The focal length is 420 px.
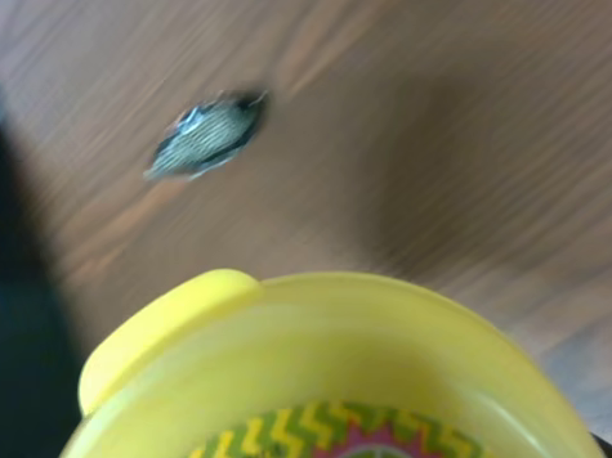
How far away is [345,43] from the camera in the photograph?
0.227m

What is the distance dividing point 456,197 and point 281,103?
113 mm

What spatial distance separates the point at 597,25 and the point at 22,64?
1.360 feet

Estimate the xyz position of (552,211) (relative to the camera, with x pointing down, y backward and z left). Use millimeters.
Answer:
(-8, -175, -107)

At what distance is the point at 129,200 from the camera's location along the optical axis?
0.942ft

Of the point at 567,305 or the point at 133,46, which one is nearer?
the point at 567,305

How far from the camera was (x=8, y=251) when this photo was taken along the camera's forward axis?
12.14 inches

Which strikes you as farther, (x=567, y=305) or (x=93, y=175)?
(x=93, y=175)

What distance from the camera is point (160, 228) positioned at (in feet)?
0.894

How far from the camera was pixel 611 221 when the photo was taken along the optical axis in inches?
6.49

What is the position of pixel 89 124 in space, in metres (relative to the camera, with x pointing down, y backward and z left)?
(-0.078, -0.314, 0.160)

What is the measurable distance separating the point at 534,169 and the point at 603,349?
0.080 m

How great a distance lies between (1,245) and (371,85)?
282mm

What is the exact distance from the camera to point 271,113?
0.244 m

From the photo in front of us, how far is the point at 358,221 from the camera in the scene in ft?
0.700

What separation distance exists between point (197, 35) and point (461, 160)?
192 mm

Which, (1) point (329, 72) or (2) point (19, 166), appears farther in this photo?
(2) point (19, 166)

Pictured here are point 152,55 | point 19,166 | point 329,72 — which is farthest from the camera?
point 19,166

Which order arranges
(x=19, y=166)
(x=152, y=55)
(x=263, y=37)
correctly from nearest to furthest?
(x=263, y=37), (x=152, y=55), (x=19, y=166)

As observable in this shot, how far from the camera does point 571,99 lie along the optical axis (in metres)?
0.176

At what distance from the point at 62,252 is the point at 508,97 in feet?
1.010

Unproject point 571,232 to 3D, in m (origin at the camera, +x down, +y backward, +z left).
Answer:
(0.001, -0.171, -0.112)

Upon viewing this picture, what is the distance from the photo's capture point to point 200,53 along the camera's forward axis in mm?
273
